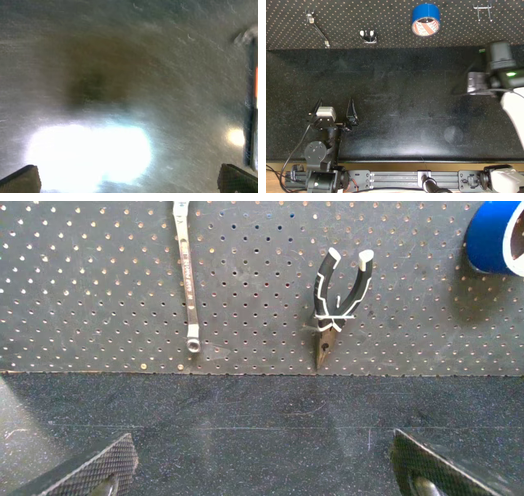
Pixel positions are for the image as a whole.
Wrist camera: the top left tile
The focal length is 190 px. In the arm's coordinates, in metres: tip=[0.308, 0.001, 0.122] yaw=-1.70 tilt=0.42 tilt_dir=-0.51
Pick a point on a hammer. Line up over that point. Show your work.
Hammer: at (256, 97)
Where the gripper would land: (113, 124)
Gap right in the picture ≈ 0.178 m
Gap up in the picture ≈ 0.033 m
Picture right, in the arm's axes = (cos(yaw), sin(yaw)) = (cos(-1.70), sin(-1.70)) = (-0.129, -0.992)
Picture up, in the arm's axes = (-sin(yaw), cos(yaw)) = (0.992, -0.129)
Move = gap right × picture right + gap up × picture up = 0.178 × (-0.129, -0.992) + 0.033 × (0.992, -0.129) = (0.010, -0.181) m
Goal = tip + move = (0.308, 0.001) + (0.010, -0.181) = (0.318, -0.180) m
Distance to move = √(0.010² + (-0.181)²) = 0.181 m
Lined up before the move (within 0.02 m)? 0.181 ≥ 0.02, so no
